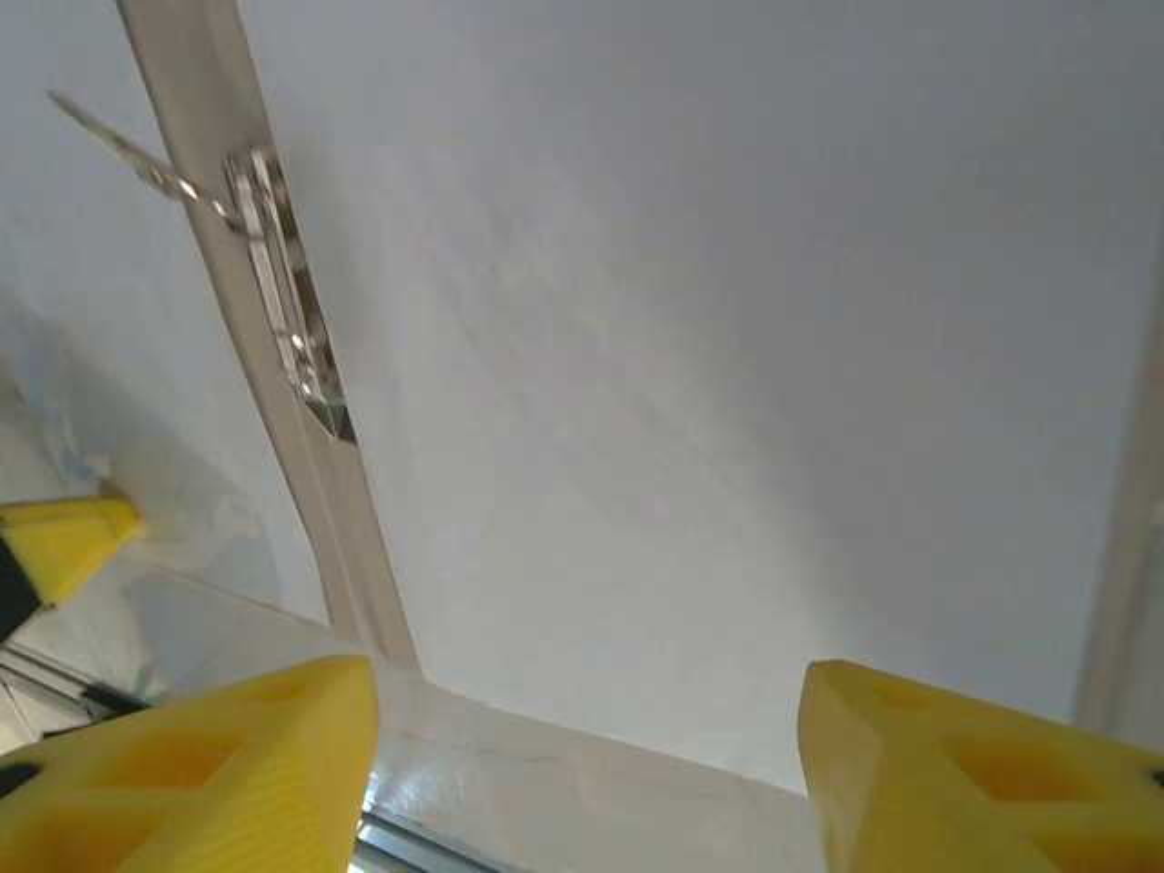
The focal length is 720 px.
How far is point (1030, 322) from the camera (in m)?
0.137
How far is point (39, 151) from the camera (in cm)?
28.3
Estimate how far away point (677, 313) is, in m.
0.174
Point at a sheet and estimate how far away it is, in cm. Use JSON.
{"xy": [728, 362], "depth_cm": 17.2}
